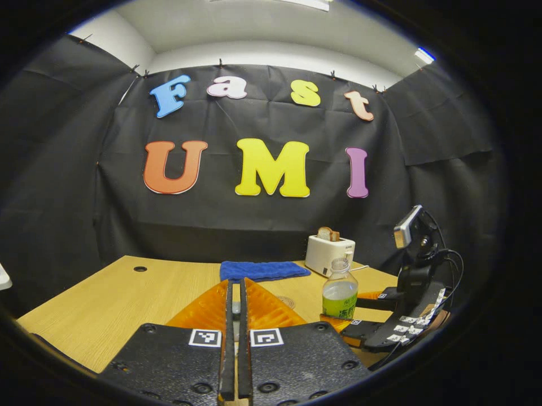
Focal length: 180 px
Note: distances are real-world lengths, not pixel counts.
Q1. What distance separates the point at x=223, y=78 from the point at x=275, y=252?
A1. Around 108.9 cm.

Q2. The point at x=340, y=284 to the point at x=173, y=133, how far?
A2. Around 89.5 cm.

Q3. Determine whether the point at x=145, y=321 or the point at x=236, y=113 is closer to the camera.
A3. The point at x=145, y=321.

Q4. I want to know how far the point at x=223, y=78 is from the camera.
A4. Around 77.4 cm.

